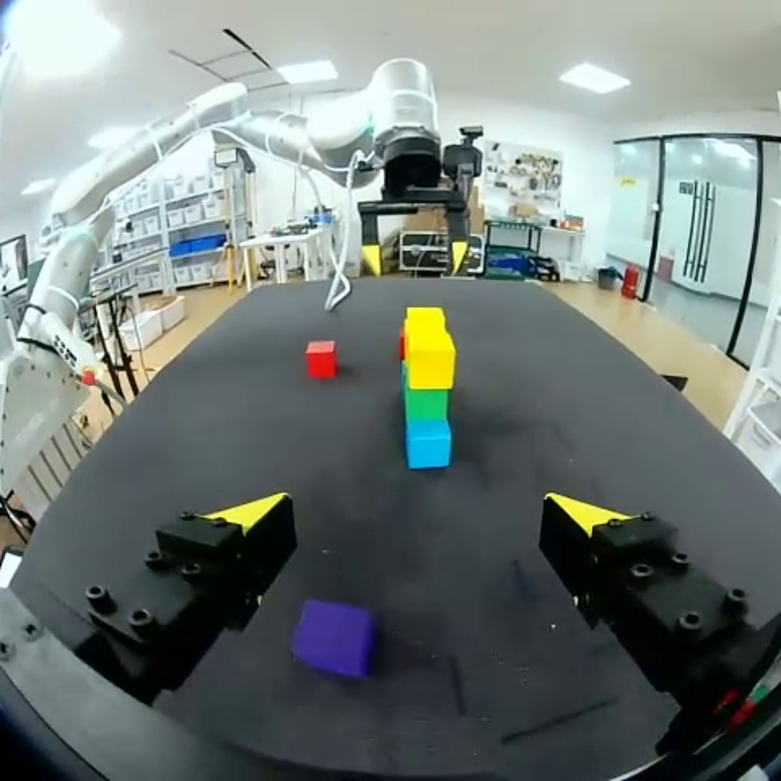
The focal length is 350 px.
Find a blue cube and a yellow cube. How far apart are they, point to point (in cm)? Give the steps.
Blue cube: at (428, 438), depth ~ 23.8 cm
Yellow cube: at (428, 349), depth ~ 22.1 cm
Difference in the image plane ~ 6.1 cm
Depth difference = 23.8 - 22.1 = 1.7 cm
Straight-line distance = sqrt(difference in the image plane**2 + depth difference**2) = sqrt(6.1**2 + 1.7**2) = 6.3 cm
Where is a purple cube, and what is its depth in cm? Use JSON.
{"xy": [334, 635], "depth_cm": 11.0}
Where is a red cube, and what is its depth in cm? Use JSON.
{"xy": [319, 353], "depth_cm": 35.3}
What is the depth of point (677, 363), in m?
2.326
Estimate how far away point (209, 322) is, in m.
2.633
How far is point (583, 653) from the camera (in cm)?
12.1
